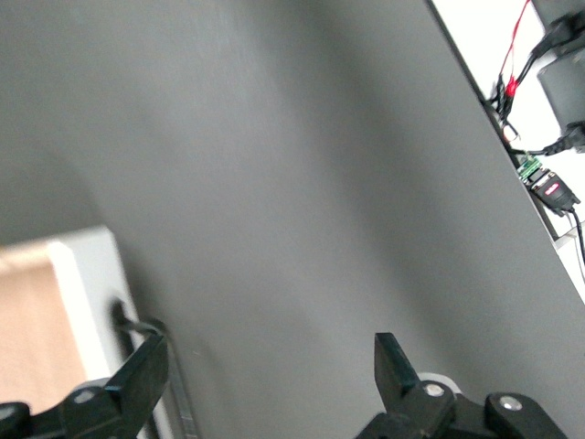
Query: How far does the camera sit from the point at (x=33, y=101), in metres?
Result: 0.386 metres.
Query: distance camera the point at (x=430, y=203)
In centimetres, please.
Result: 44.8 centimetres.
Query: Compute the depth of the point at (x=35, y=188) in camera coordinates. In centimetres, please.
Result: 39.6 centimetres.
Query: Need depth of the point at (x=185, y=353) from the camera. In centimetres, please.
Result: 43.6 centimetres.
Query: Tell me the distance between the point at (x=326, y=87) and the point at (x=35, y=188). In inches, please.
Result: 13.9 inches.
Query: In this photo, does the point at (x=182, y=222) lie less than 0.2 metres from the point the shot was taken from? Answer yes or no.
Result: No.
